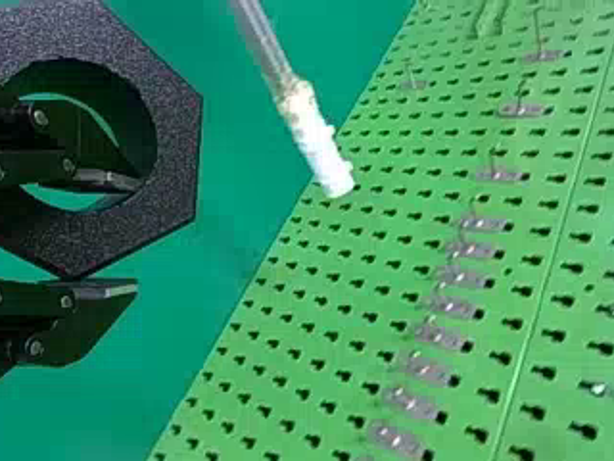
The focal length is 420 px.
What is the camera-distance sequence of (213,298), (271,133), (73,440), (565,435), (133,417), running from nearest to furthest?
(565,435) < (73,440) < (133,417) < (213,298) < (271,133)

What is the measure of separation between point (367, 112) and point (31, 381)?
81.8cm

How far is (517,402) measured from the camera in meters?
0.494

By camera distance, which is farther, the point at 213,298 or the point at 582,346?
the point at 213,298

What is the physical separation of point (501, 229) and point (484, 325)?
16.0 centimetres

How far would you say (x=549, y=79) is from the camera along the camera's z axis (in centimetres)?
76.4

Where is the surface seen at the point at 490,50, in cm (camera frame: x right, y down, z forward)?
(39.3, -38.6, 88.8)

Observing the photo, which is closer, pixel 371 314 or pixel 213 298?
pixel 371 314

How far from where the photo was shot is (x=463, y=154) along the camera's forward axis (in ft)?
2.493

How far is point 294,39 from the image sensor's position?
2.754 ft

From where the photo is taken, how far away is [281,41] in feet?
2.671

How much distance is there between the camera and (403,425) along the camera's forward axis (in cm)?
54.1

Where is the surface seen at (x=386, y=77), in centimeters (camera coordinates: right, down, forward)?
(19.4, -37.3, 101.3)

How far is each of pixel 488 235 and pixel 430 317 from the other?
0.524 feet

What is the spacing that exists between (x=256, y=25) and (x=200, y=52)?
14.31 inches

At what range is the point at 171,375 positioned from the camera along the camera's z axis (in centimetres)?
72.5

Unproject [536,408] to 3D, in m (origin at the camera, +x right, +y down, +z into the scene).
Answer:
(0.273, 0.211, 0.488)

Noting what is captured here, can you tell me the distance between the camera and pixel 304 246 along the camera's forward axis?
83.7cm

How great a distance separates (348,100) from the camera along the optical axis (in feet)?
3.249

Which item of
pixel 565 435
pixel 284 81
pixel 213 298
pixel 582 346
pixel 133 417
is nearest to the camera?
pixel 284 81

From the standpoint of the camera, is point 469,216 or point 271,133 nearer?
point 469,216

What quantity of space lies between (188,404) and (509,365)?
1.739 ft

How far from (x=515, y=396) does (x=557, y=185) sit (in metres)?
0.329
